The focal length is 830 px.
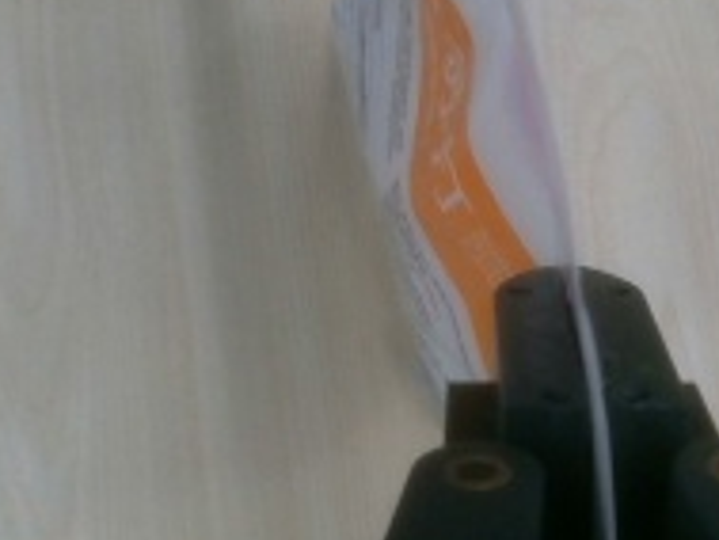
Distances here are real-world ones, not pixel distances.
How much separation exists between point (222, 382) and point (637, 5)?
17.8 centimetres

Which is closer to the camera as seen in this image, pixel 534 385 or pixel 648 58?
pixel 534 385

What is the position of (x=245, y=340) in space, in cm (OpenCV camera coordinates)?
(-3.4, 2.2, 26.4)

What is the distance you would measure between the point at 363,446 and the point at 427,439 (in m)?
0.020

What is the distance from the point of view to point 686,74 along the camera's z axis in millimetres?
257

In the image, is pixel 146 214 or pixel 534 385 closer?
pixel 534 385

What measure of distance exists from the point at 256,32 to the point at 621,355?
21.0 centimetres

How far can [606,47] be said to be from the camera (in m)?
0.259

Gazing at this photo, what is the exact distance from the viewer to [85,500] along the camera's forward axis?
0.870 ft

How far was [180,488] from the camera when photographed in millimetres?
263

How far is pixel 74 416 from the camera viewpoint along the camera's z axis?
26.7 cm

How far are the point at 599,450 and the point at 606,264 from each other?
19.1cm

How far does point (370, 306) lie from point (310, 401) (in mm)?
35

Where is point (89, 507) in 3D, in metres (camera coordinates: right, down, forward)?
(-0.080, 0.072, 0.265)

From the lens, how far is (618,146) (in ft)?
0.845

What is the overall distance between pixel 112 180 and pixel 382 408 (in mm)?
109

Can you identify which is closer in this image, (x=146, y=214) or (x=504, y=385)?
(x=504, y=385)

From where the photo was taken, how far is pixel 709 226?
0.254m

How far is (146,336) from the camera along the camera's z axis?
26.6 centimetres

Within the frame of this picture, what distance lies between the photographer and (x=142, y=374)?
0.266 metres

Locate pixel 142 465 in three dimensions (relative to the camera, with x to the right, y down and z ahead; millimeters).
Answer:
(-65, 60, 264)
